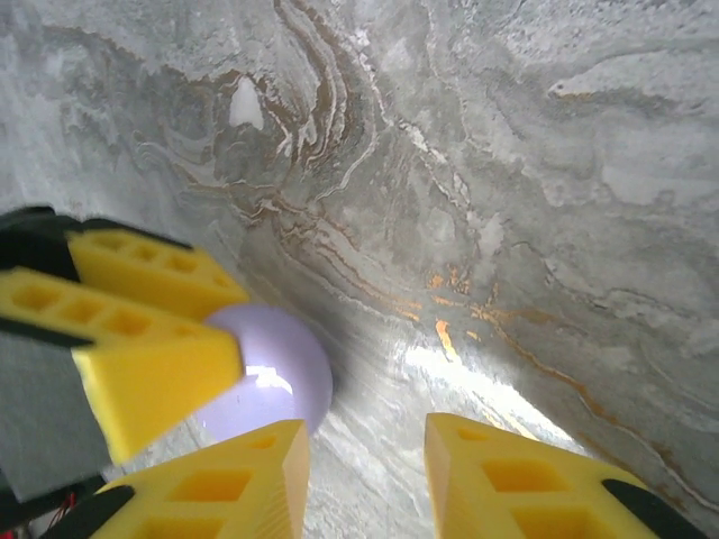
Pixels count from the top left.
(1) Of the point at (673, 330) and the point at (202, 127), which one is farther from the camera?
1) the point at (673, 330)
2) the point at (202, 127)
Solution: 2)
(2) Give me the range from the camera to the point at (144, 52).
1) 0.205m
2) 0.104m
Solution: 1)
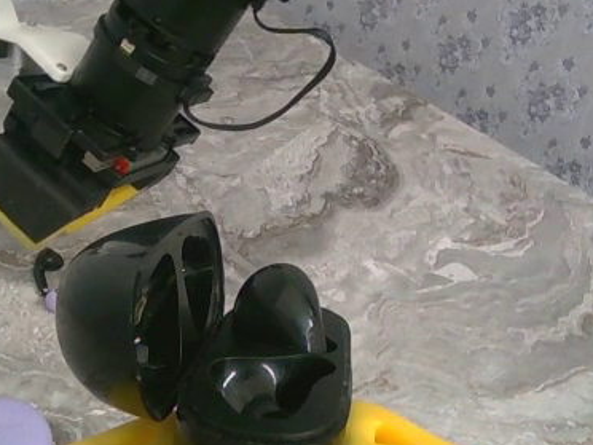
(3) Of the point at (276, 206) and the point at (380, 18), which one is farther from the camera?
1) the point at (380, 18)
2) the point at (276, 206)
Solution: 1)
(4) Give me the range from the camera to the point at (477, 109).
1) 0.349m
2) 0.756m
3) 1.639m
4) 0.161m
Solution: 2)
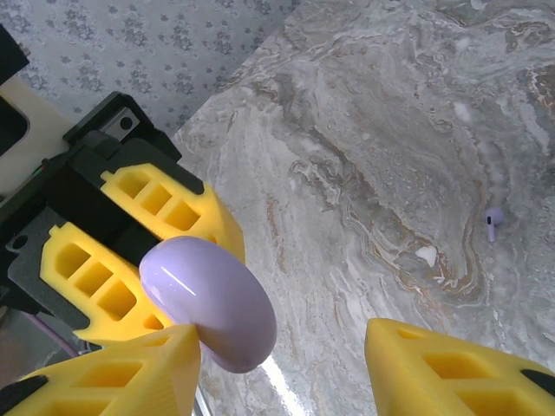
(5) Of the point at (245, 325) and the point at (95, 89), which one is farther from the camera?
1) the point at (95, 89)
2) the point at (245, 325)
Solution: 1)
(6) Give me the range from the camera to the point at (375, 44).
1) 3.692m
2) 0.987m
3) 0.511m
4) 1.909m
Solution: 3)
